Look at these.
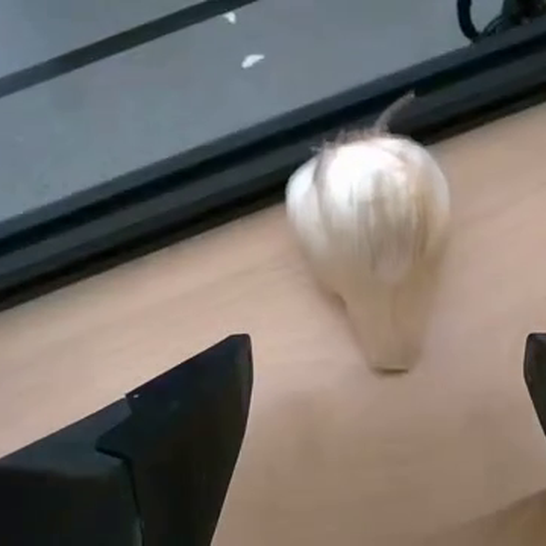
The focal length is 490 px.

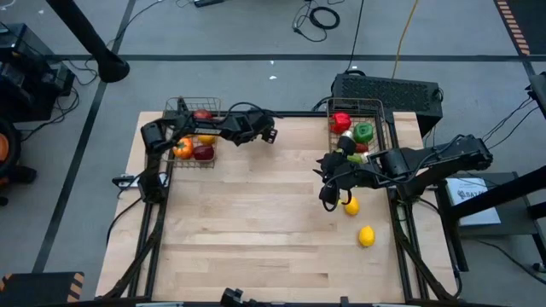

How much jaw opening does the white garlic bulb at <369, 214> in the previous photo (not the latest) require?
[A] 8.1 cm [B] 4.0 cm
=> B
